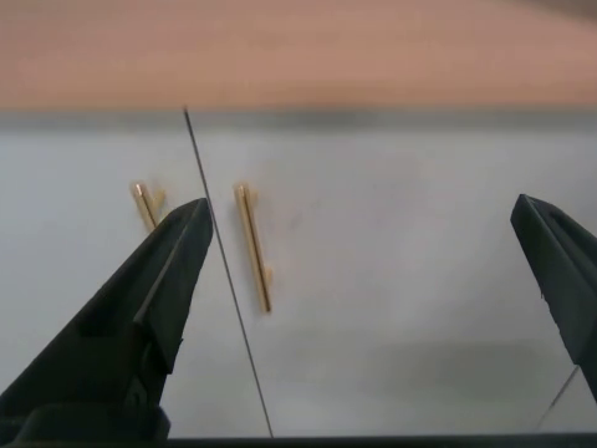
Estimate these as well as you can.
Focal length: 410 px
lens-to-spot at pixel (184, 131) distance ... 290 mm
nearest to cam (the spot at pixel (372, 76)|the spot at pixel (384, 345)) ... The spot at pixel (372, 76)
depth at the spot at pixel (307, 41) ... 312 mm
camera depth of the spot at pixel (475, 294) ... 386 mm
